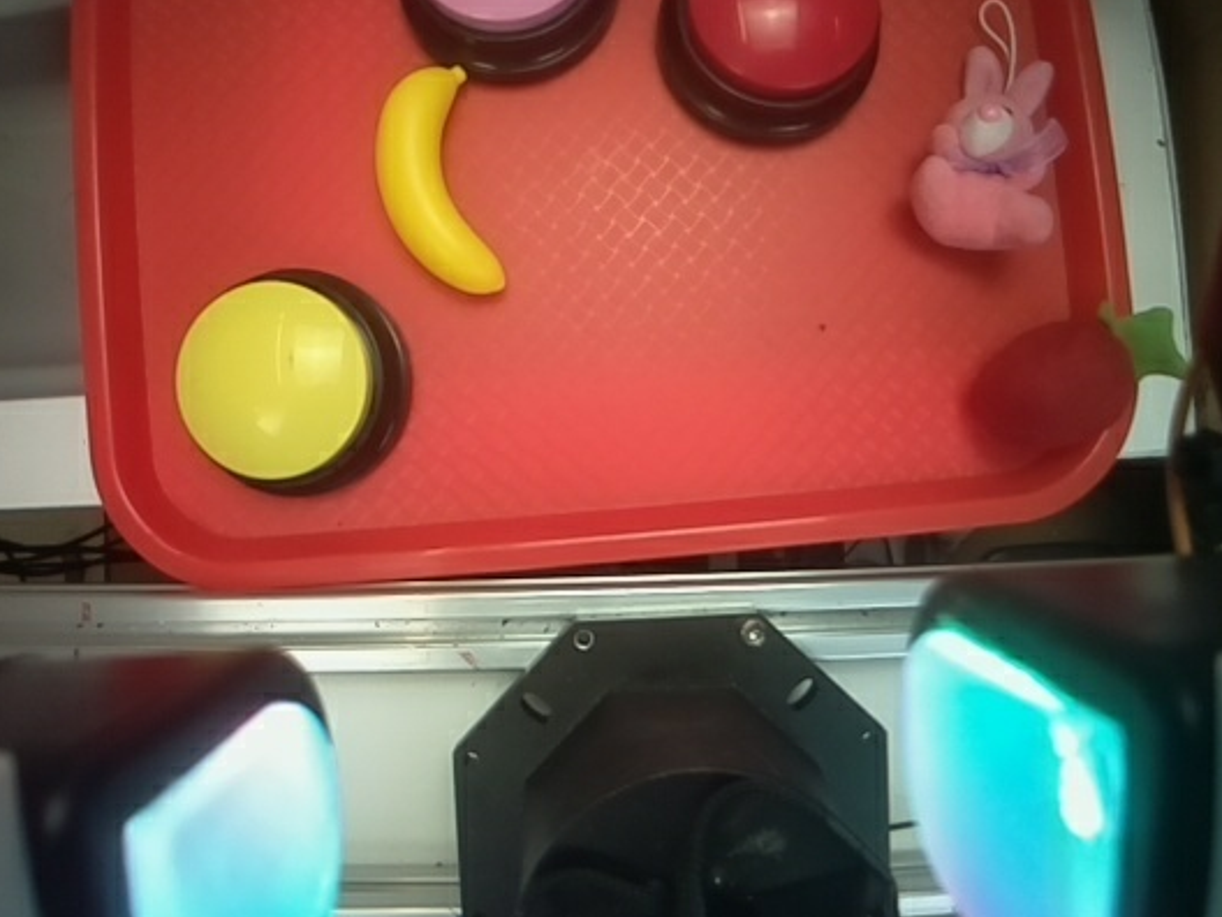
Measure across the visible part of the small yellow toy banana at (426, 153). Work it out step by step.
Real size: about 8.2 cm
Edge pixels: (411, 75), (452, 288)
Size in pixels = sqrt((452 - 411)^2 + (288 - 75)^2) = 217 px
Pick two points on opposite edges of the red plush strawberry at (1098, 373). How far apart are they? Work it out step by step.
Real size: about 7.6 cm
Edge pixels: (971, 416), (1176, 347)
Size in pixels = sqrt((1176 - 971)^2 + (416 - 347)^2) = 216 px
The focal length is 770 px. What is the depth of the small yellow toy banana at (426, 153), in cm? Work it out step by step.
Distance = focal length * real size / size in pixels = 770 * 8.2 / 217 = 29.1 cm
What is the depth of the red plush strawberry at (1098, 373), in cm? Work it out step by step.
Distance = focal length * real size / size in pixels = 770 * 7.6 / 216 = 27.1 cm
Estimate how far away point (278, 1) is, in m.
0.30
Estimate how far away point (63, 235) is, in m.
0.30
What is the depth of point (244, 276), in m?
0.30
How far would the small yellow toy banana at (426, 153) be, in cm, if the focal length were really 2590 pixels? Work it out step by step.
Distance = focal length * real size / size in pixels = 2590 * 8.2 / 217 = 97.9 cm
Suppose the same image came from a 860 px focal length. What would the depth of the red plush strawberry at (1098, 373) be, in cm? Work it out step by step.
Distance = focal length * real size / size in pixels = 860 * 7.6 / 216 = 30.3 cm
